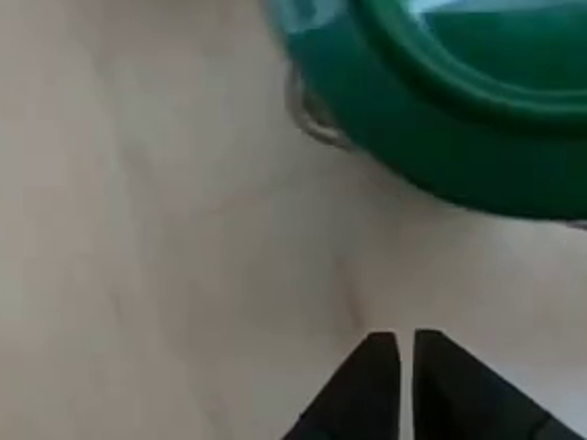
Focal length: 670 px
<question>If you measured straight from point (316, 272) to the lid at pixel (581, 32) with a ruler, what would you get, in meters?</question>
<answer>approximately 0.117 m</answer>
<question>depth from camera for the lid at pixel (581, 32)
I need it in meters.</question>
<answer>approximately 0.046 m</answer>
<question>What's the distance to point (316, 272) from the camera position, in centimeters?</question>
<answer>approximately 15.9 cm</answer>
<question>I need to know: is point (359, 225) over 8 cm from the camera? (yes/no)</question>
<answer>yes</answer>
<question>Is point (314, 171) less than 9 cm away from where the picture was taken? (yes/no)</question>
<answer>no</answer>
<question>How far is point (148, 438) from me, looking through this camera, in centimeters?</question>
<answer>approximately 17.0 cm</answer>
